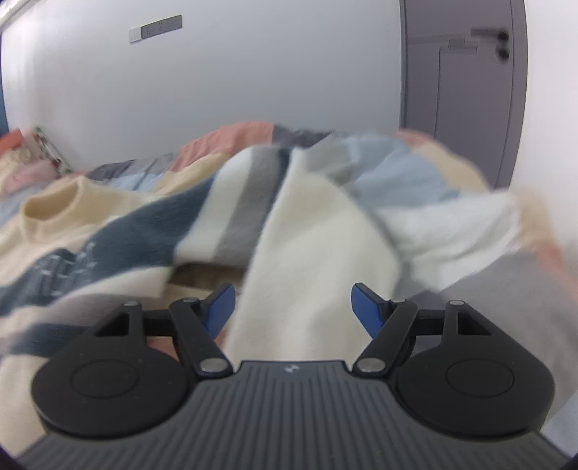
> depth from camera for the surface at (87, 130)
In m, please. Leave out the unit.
1.394
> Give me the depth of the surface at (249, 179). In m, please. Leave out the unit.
0.304
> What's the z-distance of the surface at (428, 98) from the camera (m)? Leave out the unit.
1.188
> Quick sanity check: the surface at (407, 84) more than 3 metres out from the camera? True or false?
false
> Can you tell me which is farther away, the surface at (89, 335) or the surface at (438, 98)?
surface at (438, 98)
